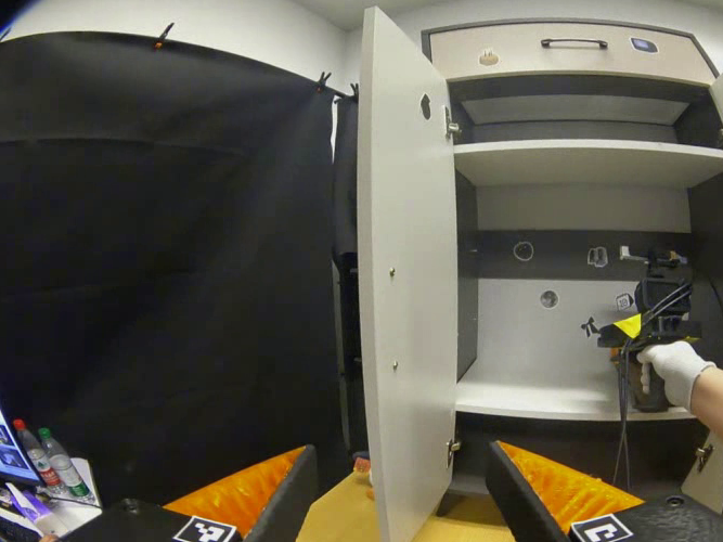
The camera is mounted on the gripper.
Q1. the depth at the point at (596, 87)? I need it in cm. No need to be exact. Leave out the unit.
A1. 39

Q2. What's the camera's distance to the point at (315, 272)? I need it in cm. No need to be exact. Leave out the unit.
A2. 107

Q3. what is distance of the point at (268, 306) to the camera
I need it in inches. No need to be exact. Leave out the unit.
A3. 37

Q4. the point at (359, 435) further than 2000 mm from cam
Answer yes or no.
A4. no

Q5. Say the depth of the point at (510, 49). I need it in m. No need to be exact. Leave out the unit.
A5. 0.40

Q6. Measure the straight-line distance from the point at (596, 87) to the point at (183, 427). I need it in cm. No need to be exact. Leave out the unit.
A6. 121

